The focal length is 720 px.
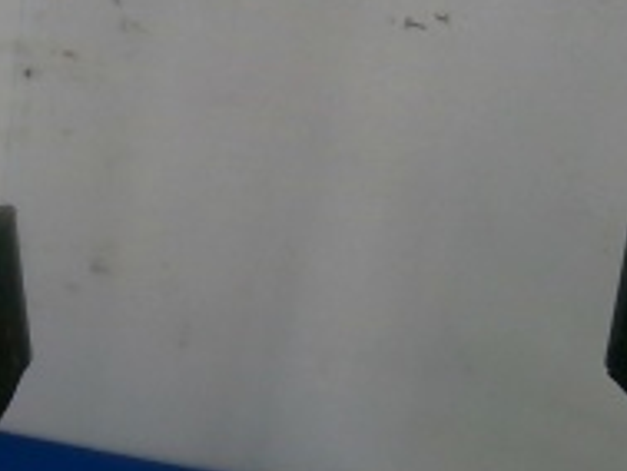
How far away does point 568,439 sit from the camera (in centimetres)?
28.6

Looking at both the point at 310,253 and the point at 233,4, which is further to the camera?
the point at 310,253

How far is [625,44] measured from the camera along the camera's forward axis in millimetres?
250

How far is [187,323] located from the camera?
0.895ft

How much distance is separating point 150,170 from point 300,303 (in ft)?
0.242

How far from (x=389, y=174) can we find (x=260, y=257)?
0.056 meters

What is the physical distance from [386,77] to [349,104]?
1.5 centimetres

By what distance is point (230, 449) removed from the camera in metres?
0.286

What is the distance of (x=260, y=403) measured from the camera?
281 millimetres

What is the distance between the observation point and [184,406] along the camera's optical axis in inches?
11.08

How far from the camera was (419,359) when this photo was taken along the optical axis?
277mm

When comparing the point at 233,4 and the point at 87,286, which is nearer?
the point at 233,4

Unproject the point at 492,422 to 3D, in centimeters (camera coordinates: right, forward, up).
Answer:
(6.7, 28.4, -7.1)

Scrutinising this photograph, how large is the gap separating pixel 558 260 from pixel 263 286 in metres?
0.107

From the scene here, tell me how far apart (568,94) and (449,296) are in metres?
0.082

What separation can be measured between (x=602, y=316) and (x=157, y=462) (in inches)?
6.99

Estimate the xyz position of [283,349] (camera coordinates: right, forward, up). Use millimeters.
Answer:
(-12, 276, -43)

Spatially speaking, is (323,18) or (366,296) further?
(366,296)

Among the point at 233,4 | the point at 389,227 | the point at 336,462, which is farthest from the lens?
the point at 336,462

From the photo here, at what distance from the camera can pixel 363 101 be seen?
0.829 ft

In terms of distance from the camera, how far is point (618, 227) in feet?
0.872

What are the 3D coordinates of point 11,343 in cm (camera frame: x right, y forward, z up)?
(-3.8, 8.7, -1.3)

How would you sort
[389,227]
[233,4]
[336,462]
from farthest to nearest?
[336,462]
[389,227]
[233,4]
